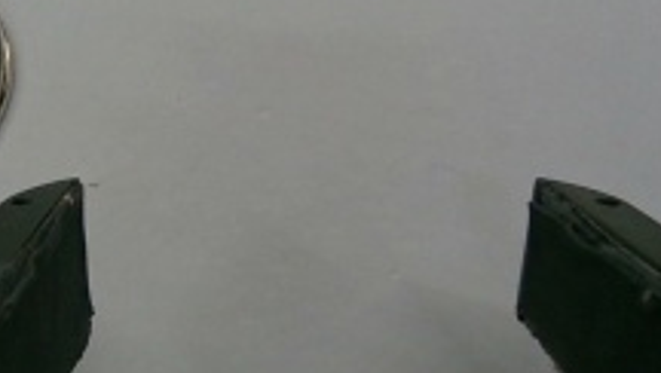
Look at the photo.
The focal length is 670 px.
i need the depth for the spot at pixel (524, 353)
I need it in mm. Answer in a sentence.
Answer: The spot at pixel (524, 353) has a depth from the camera of 123 mm.
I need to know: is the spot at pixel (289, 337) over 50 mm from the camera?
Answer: yes
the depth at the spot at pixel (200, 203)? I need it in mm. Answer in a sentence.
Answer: Measured from the camera, the spot at pixel (200, 203) is 135 mm away.
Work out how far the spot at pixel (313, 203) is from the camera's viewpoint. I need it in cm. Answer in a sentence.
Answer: Seen from the camera, the spot at pixel (313, 203) lies at a depth of 14 cm.
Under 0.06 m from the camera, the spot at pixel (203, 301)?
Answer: no
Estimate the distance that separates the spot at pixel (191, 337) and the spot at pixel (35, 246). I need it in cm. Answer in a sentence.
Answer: The direct distance between the spot at pixel (191, 337) and the spot at pixel (35, 246) works out to 5 cm.
